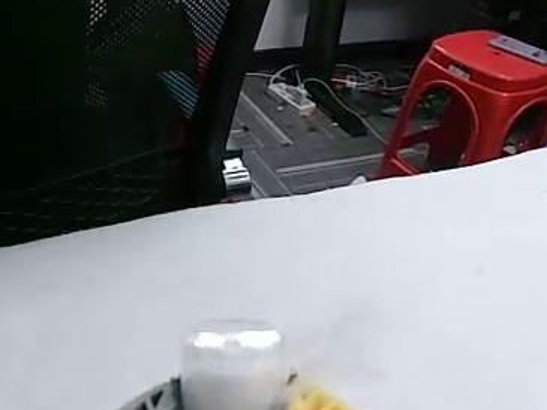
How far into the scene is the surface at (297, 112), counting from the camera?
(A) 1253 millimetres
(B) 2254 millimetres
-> B
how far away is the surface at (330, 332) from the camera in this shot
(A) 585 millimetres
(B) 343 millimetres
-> B
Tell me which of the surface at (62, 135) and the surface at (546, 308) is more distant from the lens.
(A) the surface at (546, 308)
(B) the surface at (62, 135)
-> B
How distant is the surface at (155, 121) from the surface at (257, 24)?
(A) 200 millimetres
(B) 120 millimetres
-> B
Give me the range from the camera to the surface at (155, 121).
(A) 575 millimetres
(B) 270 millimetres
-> A
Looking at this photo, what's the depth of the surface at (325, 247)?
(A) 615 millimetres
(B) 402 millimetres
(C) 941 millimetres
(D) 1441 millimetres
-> B
